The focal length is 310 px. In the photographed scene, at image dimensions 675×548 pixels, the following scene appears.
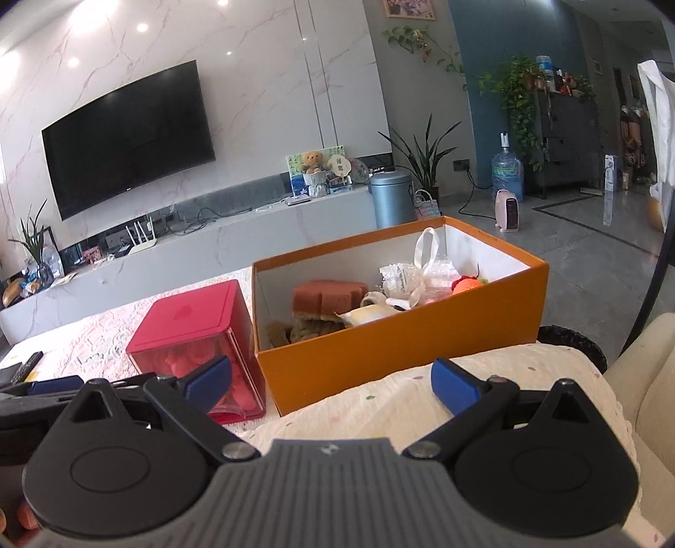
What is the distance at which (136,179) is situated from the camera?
61.61 inches

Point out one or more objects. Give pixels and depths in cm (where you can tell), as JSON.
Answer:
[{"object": "red box", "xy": [198, 337], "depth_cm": 25.2}, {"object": "cream cushion", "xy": [394, 407]}, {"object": "orange box", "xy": [380, 354], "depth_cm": 24.4}]

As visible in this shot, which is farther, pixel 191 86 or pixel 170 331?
pixel 191 86

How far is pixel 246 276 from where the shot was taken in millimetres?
632

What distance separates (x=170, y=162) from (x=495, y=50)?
2591 millimetres

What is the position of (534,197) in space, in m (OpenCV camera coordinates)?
(1.702, -0.734, 2.222)

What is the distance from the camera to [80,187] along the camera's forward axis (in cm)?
145.3

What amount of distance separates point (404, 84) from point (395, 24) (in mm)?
496

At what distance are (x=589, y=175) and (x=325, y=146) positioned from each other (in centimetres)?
260.9

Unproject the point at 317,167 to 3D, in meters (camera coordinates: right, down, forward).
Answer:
(-0.101, -0.718, 1.860)

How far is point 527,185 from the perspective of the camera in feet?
7.32

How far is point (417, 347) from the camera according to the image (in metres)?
0.25

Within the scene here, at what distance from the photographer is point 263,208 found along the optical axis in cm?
186.9

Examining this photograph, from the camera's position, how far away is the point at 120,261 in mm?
1587

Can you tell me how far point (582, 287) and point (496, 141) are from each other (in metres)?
1.62

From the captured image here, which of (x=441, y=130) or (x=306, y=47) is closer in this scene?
(x=306, y=47)

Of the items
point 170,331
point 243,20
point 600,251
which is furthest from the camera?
point 243,20

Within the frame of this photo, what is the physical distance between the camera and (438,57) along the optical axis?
1783 mm
